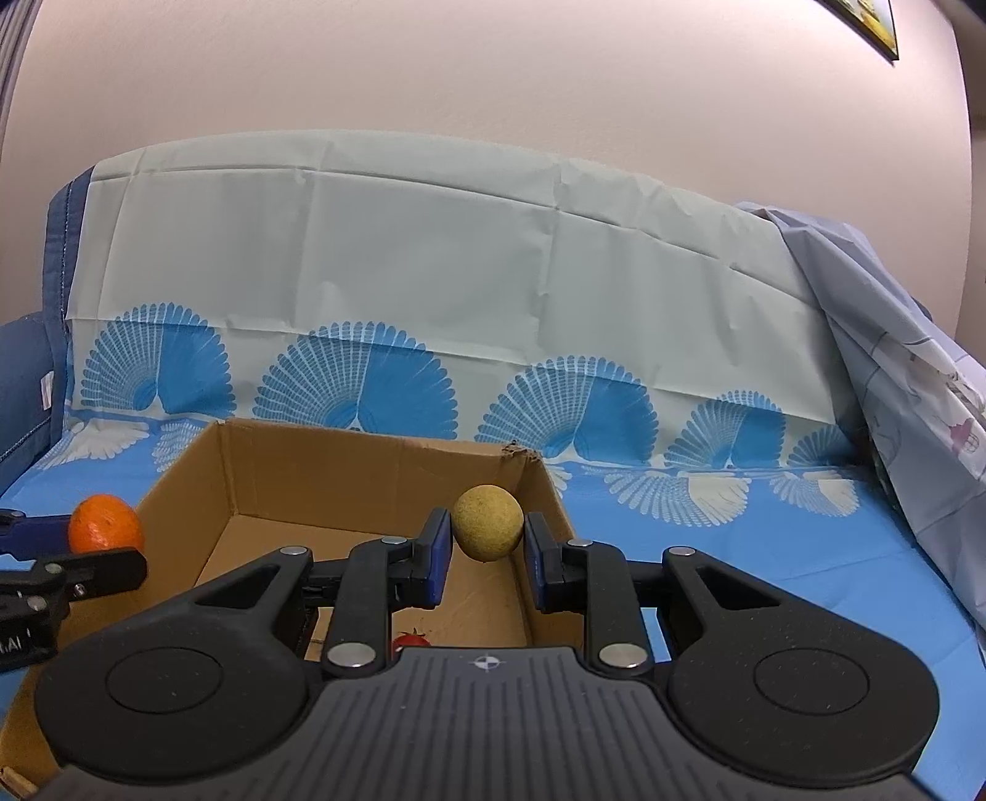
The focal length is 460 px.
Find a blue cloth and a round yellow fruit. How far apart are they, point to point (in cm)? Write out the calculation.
Blue cloth: pixel (771, 555), depth ≈ 48.1 cm
Round yellow fruit: pixel (488, 522), depth ≈ 13.0 cm
Difference across the image ≈ 38.5 cm
Depth difference = 48.1 − 13.0 = 35.1 cm
Straight-line distance = √(difference across the image² + depth difference²) = √(38.5² + 35.1²) = 52.1 cm
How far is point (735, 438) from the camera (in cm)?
69.9
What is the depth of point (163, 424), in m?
0.537
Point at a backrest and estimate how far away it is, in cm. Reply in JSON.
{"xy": [432, 278], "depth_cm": 57.1}
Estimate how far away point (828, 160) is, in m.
0.742
